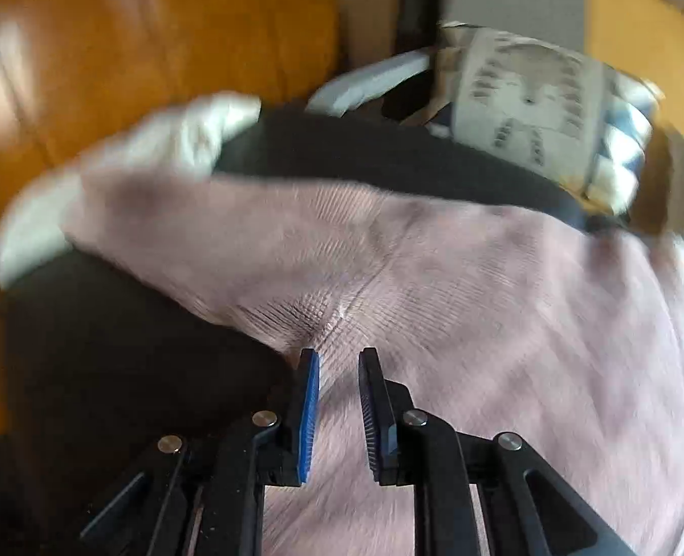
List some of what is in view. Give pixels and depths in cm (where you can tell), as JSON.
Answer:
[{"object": "sweater", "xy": [493, 320], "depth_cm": 16.2}, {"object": "orange leather sofa", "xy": [112, 41]}]

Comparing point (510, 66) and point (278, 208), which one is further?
point (510, 66)

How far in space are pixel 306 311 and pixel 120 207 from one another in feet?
0.867

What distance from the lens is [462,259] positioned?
0.190 m

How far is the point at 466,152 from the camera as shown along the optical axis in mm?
300

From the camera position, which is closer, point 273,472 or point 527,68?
point 273,472

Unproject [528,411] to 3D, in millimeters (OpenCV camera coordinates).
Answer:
(94, 67, 127)

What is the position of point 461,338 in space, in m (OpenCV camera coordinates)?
(0.064, 0.032, 0.157)

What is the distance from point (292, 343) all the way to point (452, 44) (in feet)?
2.442

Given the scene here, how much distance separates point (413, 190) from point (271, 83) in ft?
3.061

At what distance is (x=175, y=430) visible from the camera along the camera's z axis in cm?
15.2

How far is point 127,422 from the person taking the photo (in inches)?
6.17

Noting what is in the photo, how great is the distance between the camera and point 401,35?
70.8cm

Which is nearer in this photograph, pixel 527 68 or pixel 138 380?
pixel 138 380

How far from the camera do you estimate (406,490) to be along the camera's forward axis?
11.6 centimetres

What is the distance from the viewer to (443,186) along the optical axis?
0.273 metres

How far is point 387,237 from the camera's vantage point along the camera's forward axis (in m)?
0.206
